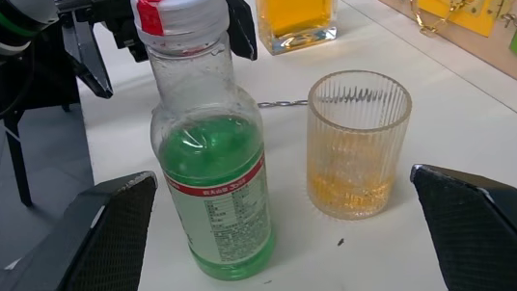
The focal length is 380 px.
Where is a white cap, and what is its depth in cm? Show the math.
Location: (178, 7)
Edge pixels: (134, 17), (224, 2)
Apparent size = √((224 − 134)² + (17 − 2)²) = 91 px
Real size ≈ 3.6 cm
Distance from the camera = focal length × real size ÷ apparent size = 380 × 3.6 ÷ 91 = 15.0 cm
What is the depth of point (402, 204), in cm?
30.1
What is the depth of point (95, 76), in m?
0.179
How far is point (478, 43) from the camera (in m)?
0.422
